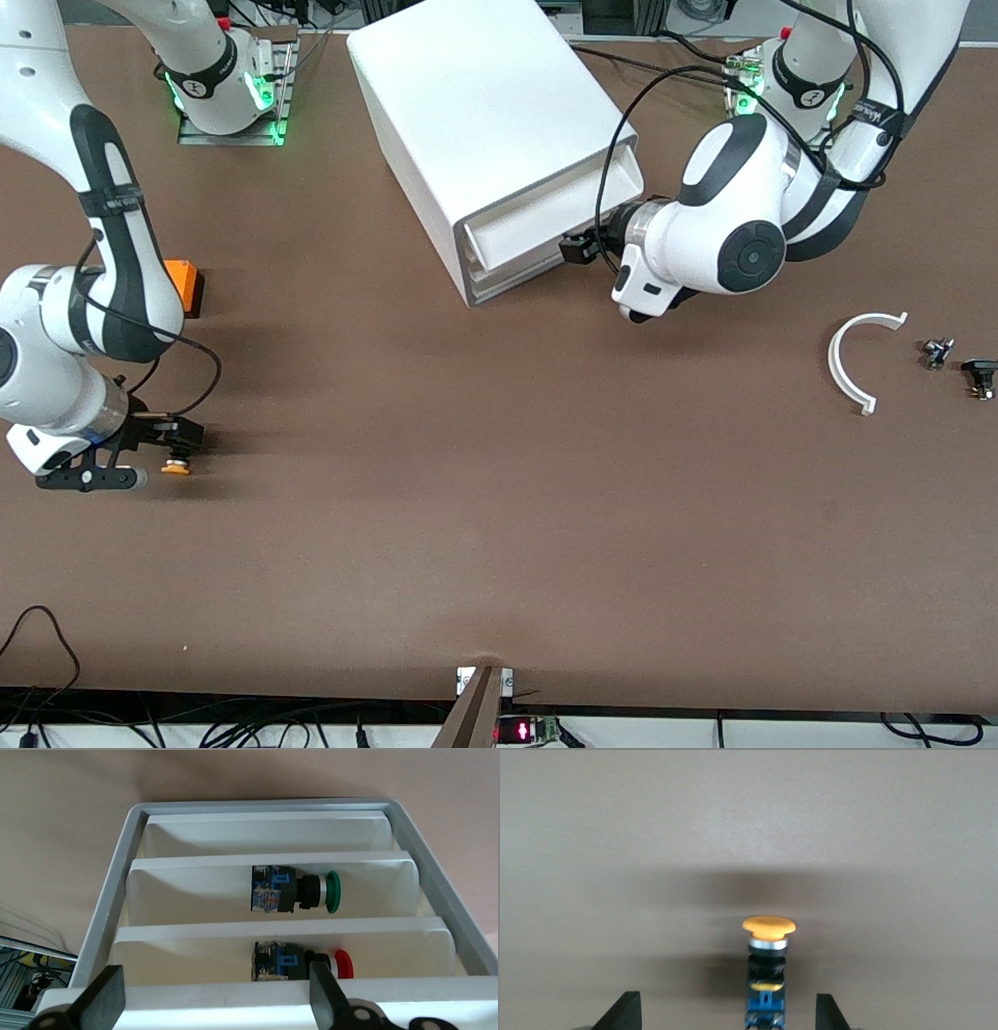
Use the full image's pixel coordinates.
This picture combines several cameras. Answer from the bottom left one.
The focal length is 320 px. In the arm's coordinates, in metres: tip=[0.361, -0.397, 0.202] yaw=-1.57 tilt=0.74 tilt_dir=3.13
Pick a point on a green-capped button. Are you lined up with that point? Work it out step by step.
Green-capped button: at (294, 891)
Going straight down, the gripper lands at: (227, 756)
Gap right in the picture ≈ 0.059 m
Gap up in the picture ≈ -0.062 m
Picture right, in the arm's axes = (cos(yaw), sin(yaw)) = (cos(-1.57), sin(-1.57)) = (0.001, -1.000)
Picture up, in the arm's axes = (-sin(yaw), cos(yaw)) = (1.000, 0.001)
Move = gap right × picture right + gap up × picture up = 0.059 × (0.001, -1.000) + (-0.062) × (1.000, 0.001) = (-0.062, -0.059) m
Target = tip + move = (0.361, -0.397) + (-0.062, -0.059) = (0.299, -0.456) m
Length of the move = √((-0.062)² + (-0.059)²) = 0.086 m
Lined up (within 0.02 m)? 0.086 ≥ 0.02, so no
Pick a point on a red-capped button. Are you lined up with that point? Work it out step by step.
Red-capped button: at (302, 963)
Going straight down, the gripper lands at: (227, 756)
Gap right in the picture ≈ 0.059 m
Gap up in the picture ≈ -0.077 m
Picture right, in the arm's axes = (cos(yaw), sin(yaw)) = (cos(-1.57), sin(-1.57)) = (0.001, -1.000)
Picture up, in the arm's axes = (-sin(yaw), cos(yaw)) = (1.000, 0.001)
Move = gap right × picture right + gap up × picture up = 0.059 × (0.001, -1.000) + (-0.077) × (1.000, 0.001) = (-0.077, -0.059) m
Target = tip + move = (0.361, -0.397) + (-0.077, -0.059) = (0.284, -0.456) m
Length of the move = √((-0.077)² + (-0.059)²) = 0.097 m
Lined up (within 0.02 m)? 0.097 ≥ 0.02, so no
